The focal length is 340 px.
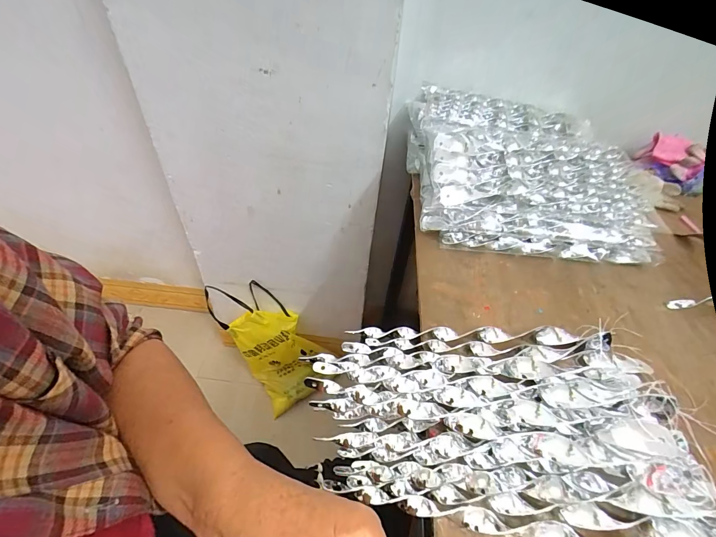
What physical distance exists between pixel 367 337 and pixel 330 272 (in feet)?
1.762

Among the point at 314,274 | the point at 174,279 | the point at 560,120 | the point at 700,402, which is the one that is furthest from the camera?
the point at 174,279

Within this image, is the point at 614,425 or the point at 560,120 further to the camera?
the point at 560,120

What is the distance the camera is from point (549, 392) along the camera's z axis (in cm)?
29.1

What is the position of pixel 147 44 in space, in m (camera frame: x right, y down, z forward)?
(-0.333, -0.353, 0.537)

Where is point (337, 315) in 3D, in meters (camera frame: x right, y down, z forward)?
(-0.059, 0.138, 0.991)

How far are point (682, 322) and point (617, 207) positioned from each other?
0.550 ft

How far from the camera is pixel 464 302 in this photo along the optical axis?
0.420 m

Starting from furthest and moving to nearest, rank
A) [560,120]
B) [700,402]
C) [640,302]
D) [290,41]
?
[560,120] > [290,41] > [640,302] > [700,402]

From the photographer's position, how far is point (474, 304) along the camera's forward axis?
41.8 centimetres

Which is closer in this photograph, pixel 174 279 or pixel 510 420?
pixel 510 420

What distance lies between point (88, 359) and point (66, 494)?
2.90 inches

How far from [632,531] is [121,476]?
14.03 inches

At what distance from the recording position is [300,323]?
3.342 ft

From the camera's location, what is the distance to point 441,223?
0.501 m

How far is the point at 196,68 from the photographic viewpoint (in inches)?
22.92

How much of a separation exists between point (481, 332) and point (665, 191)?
60.4 cm

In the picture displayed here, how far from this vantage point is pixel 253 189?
0.712 metres

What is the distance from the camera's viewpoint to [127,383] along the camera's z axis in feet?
0.838

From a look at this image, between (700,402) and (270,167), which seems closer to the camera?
(700,402)

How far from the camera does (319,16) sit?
390 mm

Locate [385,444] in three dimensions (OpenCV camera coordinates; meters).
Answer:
(0.022, 0.142, 0.274)

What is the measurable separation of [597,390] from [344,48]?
0.520 m
